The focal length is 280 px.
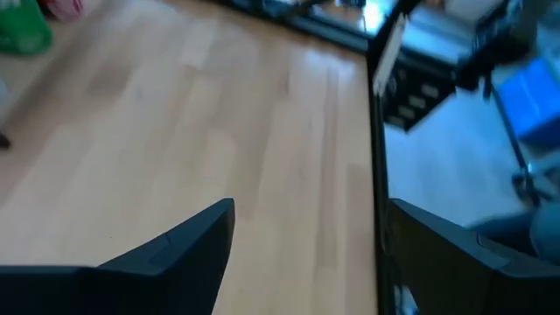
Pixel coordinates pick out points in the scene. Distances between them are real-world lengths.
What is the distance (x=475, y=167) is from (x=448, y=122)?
35.4 cm

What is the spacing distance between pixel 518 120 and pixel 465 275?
279.0cm

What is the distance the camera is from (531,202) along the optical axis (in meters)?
1.828

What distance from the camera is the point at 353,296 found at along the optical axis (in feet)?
1.255

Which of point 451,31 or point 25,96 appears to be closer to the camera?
point 25,96

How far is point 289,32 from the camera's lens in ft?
2.011

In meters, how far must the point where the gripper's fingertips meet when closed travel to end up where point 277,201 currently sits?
0.310

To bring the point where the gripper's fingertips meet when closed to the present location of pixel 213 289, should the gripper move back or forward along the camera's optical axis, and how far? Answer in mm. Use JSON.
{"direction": "back", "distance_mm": 25}

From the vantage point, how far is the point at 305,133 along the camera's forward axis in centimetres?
49.3

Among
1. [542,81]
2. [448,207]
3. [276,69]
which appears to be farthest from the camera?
[542,81]

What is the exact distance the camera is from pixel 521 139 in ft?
7.020

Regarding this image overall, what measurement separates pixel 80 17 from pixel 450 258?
54.4 centimetres

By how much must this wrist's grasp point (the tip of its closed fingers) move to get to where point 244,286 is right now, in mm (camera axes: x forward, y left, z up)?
(240, 57, -137)

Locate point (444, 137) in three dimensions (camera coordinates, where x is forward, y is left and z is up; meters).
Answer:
(1.883, -1.088, 0.152)

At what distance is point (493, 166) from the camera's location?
1.891 meters

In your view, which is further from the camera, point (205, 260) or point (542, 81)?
point (542, 81)

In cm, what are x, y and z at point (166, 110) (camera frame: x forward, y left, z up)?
(43.6, 17.9, 7.7)

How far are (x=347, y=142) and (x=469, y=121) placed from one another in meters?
2.011

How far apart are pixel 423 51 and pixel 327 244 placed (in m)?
0.562

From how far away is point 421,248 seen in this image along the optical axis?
82 mm

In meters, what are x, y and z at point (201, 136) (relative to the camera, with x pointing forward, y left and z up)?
(0.433, 0.123, 0.037)

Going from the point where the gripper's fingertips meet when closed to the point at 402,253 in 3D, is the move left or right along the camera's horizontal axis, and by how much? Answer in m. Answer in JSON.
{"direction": "right", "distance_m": 0.029}

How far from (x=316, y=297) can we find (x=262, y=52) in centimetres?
44.5

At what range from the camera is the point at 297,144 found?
0.476m

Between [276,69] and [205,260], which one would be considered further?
[276,69]

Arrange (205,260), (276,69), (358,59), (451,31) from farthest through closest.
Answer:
(451,31)
(358,59)
(276,69)
(205,260)

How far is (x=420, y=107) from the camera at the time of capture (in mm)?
743
